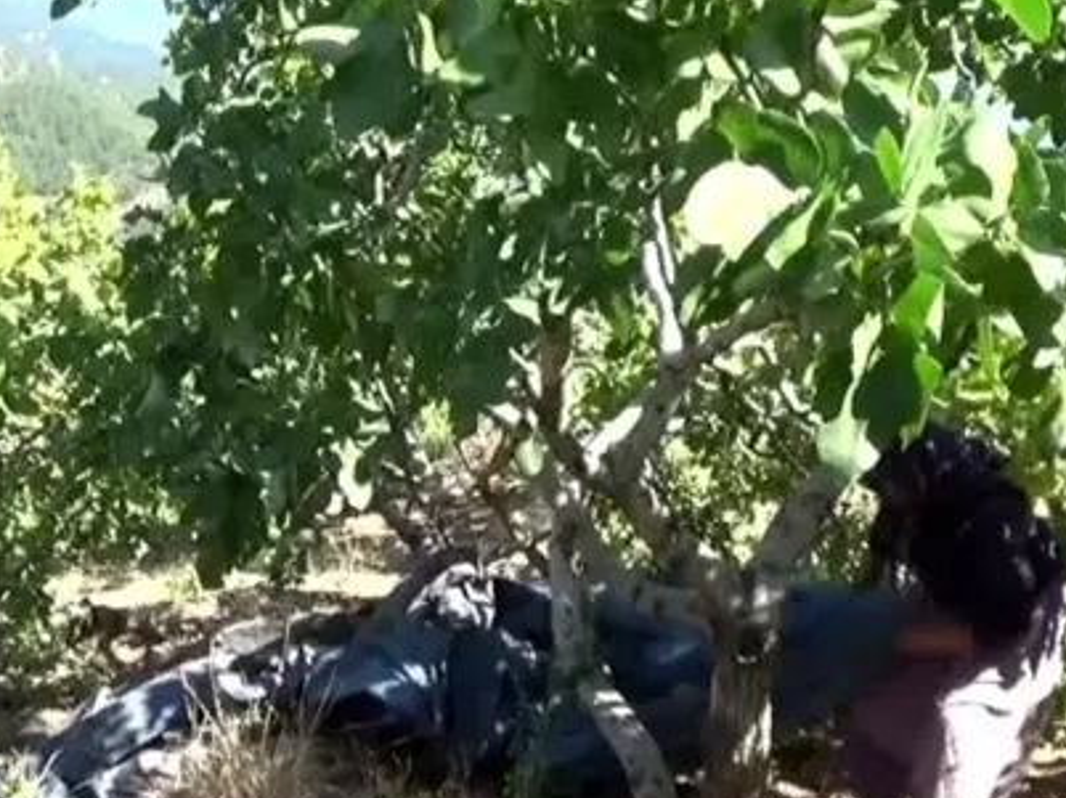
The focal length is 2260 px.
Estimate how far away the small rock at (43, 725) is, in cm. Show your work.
Edges: (27, 721), (69, 723)
Real span ≈ 11.8 cm
Apparent span = √((69 - 27)² + (723 - 721)²) = 42 px
Distance from the camera = focal length × real span / apparent span = 2260 × 11.8 / 42 = 635.0 cm
